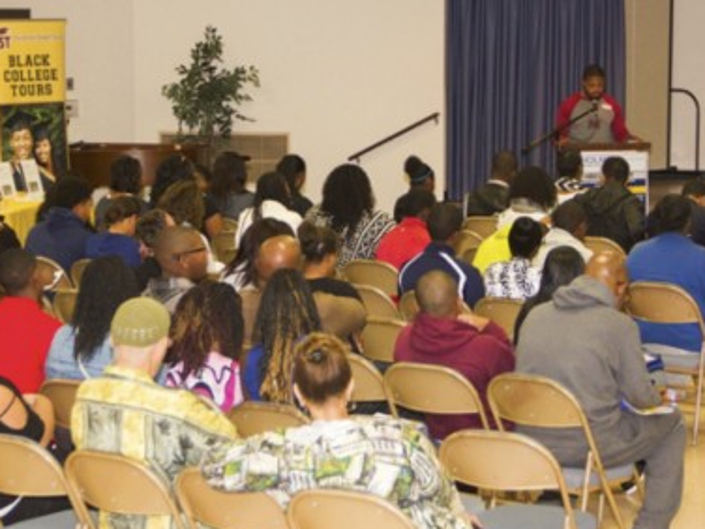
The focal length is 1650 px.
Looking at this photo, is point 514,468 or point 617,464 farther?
point 617,464

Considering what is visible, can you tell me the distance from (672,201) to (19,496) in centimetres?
408

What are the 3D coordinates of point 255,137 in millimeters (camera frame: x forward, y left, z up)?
(16471, 963, 1263)

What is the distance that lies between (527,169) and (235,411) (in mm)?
4345

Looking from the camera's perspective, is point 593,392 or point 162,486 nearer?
point 162,486

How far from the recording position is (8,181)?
1191 cm

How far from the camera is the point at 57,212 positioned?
9.02 m

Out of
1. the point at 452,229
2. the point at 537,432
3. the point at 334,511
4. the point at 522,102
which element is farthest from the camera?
the point at 522,102

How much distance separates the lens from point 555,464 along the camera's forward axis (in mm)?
4893

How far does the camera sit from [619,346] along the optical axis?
5911 mm

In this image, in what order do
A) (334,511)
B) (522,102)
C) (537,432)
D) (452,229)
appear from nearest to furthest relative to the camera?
1. (334,511)
2. (537,432)
3. (452,229)
4. (522,102)

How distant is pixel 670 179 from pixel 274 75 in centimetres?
413

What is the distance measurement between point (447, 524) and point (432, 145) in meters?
11.9

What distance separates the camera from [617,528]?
659 centimetres

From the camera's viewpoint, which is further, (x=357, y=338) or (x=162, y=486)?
(x=357, y=338)

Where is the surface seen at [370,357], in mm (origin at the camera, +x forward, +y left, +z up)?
(7032, -76, -394)

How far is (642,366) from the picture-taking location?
19.6ft

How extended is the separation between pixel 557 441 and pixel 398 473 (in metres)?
1.60

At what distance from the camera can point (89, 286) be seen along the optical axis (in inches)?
230

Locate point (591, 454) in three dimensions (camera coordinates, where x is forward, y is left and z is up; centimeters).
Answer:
(569, -82, -65)

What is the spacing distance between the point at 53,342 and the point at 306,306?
99cm

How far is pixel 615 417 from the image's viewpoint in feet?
19.6

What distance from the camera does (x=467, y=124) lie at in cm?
1599
